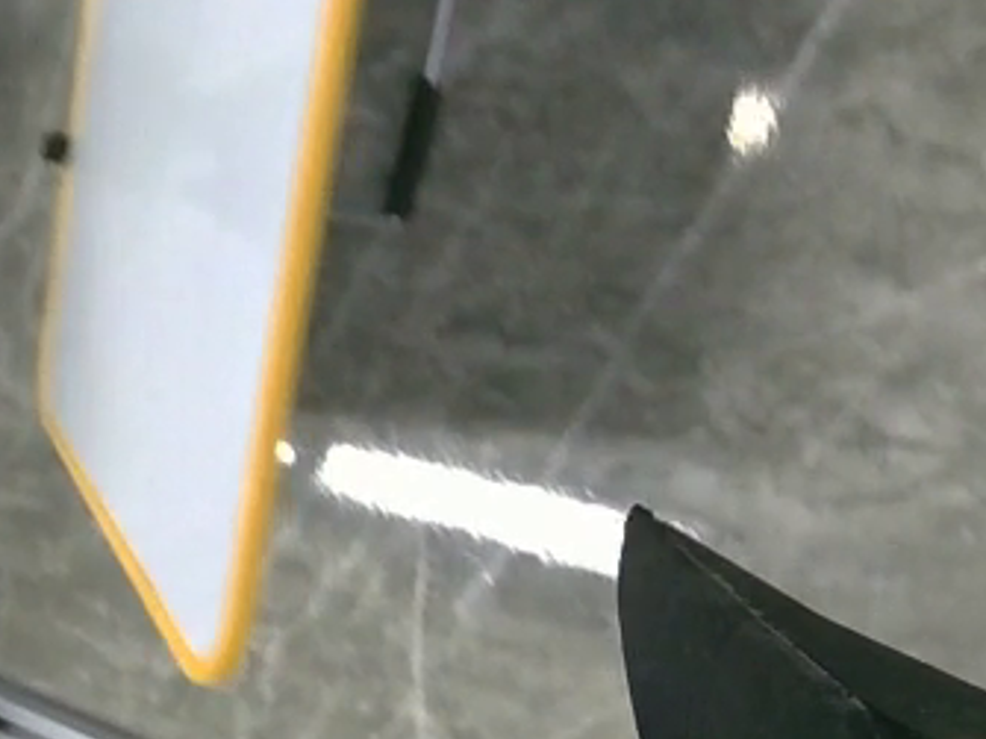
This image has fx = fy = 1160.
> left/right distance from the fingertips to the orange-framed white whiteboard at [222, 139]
Left: 0.024m
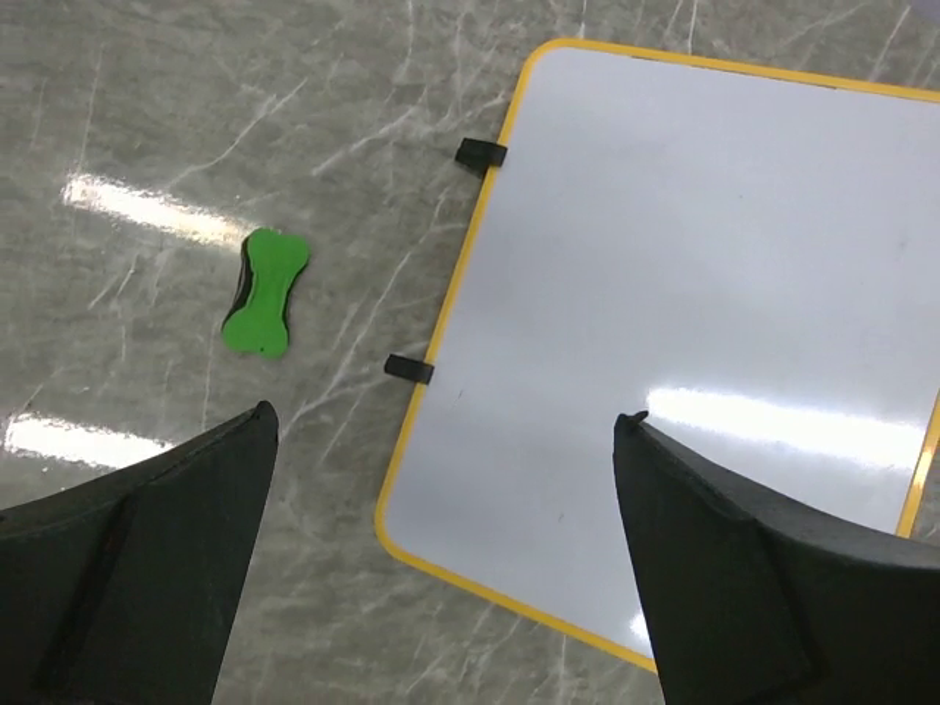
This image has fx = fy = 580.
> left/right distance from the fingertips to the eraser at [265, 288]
Left: 0.116m
